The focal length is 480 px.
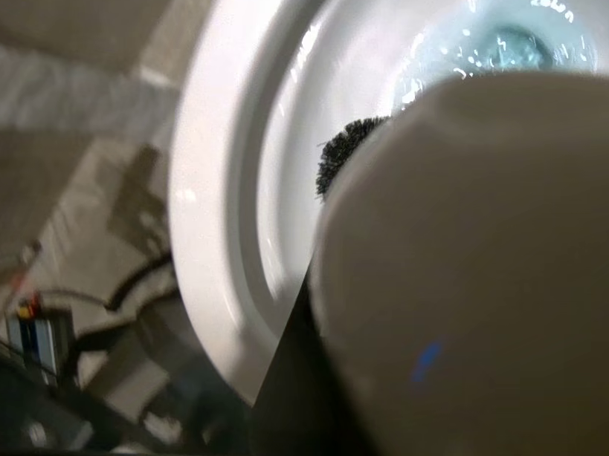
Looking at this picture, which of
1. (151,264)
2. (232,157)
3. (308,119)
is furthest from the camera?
(151,264)

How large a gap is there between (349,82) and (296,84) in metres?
0.062

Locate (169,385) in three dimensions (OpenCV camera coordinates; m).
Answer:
(-0.169, 0.201, 0.627)

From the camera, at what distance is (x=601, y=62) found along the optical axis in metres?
0.369

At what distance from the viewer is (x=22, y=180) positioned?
84.8cm

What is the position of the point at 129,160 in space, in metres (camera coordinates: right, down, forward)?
(-0.315, -0.124, 0.899)

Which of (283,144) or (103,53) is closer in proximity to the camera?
(283,144)

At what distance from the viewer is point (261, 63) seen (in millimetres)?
314

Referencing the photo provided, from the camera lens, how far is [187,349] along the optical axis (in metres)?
0.609

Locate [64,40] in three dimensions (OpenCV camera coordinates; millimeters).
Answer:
(-324, -256, 676)

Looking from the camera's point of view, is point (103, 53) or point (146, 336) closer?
point (146, 336)

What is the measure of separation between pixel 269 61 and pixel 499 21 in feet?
0.748

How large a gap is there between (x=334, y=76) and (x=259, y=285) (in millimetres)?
181

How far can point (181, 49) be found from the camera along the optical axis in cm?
80.3

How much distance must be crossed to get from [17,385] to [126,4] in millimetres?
554

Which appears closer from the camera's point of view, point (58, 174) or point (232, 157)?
point (232, 157)

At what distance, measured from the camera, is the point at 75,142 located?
34.74 inches

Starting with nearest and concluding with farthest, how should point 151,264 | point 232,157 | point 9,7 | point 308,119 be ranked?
point 232,157
point 308,119
point 9,7
point 151,264

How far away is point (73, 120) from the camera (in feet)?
2.080

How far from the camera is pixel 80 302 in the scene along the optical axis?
96.3 centimetres

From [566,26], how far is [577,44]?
0.058ft

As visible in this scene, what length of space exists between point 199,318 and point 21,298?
80.3 centimetres

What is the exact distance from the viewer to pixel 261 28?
306mm
